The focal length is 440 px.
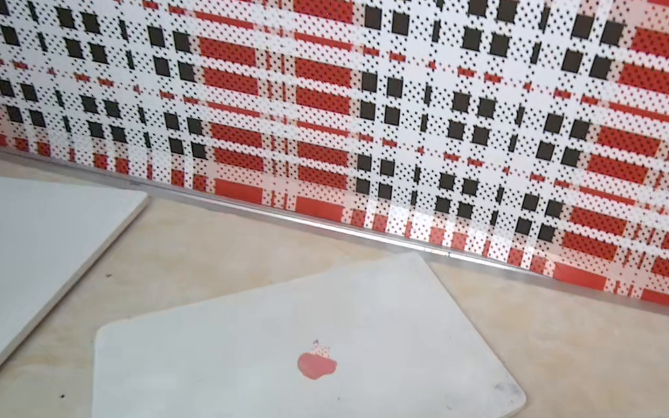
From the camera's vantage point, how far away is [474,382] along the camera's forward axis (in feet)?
1.238

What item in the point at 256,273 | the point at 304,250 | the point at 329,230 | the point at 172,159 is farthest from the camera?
the point at 172,159

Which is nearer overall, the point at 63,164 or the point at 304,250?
the point at 304,250

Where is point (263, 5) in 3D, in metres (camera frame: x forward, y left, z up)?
(0.517, 0.072, 0.207)

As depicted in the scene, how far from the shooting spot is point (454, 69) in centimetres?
47.3

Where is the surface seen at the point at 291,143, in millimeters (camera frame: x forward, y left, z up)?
(593, 48, 78)

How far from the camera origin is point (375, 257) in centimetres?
54.7

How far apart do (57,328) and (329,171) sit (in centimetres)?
30.3

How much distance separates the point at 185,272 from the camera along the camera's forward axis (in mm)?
518

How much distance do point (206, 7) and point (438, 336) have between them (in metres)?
0.419

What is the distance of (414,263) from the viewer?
52.4cm

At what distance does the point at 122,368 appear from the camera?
39.9 cm

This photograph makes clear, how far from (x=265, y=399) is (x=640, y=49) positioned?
1.507 ft

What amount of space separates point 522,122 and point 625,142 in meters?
0.117

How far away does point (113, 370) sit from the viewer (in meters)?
0.398

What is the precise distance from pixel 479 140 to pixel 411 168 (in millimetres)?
92

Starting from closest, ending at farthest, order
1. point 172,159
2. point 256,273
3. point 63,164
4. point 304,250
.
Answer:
point 256,273, point 304,250, point 172,159, point 63,164

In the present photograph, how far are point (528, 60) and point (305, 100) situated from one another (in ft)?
0.867

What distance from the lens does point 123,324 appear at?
43.7 cm

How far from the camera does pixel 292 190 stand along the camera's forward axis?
24.64 inches

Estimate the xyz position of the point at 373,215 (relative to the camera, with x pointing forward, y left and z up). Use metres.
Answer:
(0.600, -0.056, -0.008)

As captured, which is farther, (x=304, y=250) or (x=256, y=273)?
(x=304, y=250)

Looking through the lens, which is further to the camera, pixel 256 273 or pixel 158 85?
pixel 158 85
